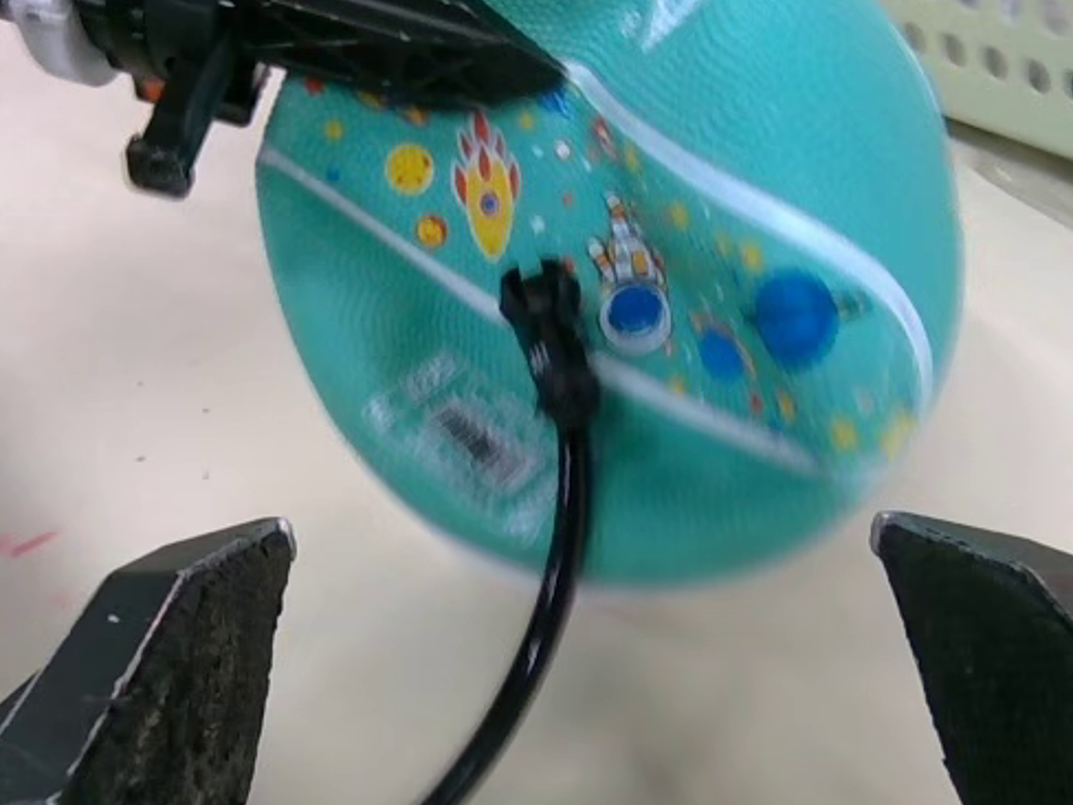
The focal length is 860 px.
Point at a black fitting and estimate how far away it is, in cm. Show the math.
Location: (541, 300)
Edges: (533, 275), (577, 429)
Size in pixels = √((577 − 533)² + (429 − 275)²) = 160 px
True size ≈ 3.7 cm
Distance = focal length × true size / size in pixels = 860 × 3.7 / 160 = 19.9 cm
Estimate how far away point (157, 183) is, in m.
0.17
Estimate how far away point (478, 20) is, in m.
0.18
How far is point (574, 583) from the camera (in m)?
0.18
